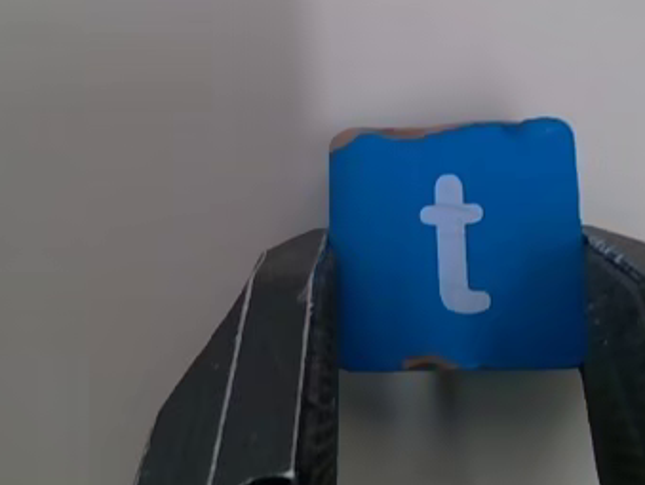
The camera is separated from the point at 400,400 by 10 centimeters.
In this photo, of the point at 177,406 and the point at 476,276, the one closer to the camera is the point at 177,406.
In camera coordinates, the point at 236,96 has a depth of 11 centimeters.
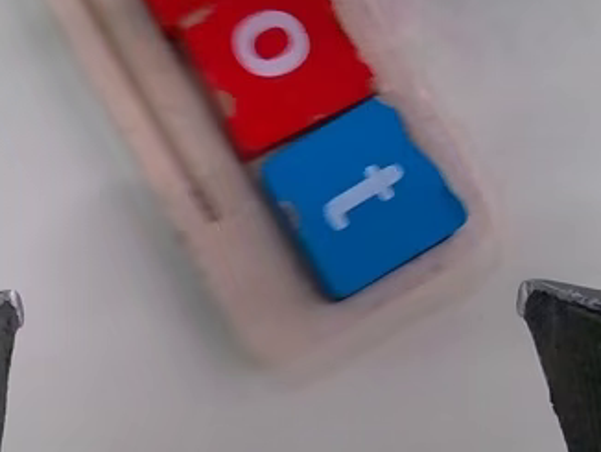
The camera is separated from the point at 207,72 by 14 centimeters.
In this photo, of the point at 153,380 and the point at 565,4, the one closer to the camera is the point at 153,380.
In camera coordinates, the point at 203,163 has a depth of 15 centimeters.
